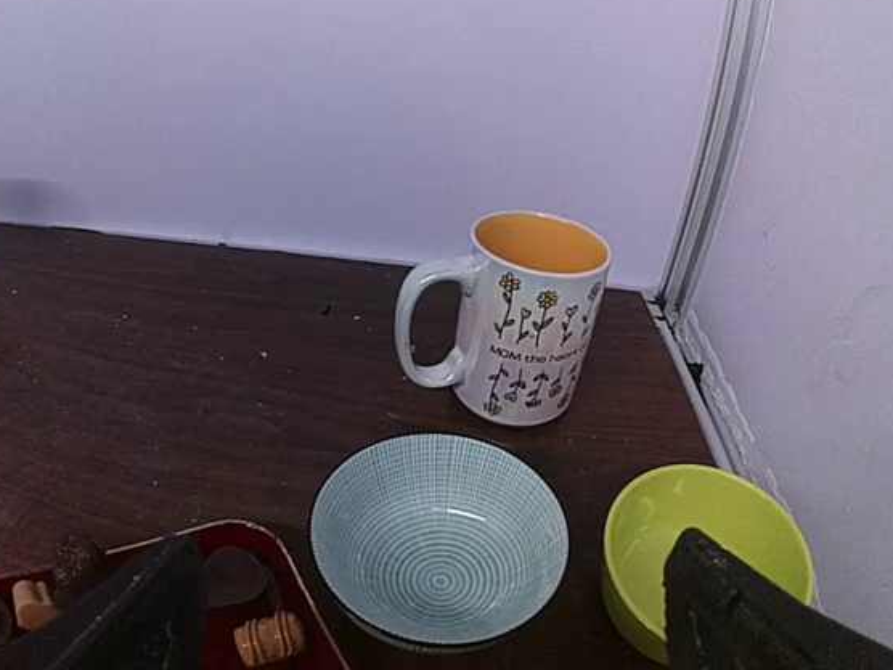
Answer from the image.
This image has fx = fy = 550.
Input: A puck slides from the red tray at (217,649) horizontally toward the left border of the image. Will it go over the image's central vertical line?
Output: no
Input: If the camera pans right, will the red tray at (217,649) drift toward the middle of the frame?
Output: no
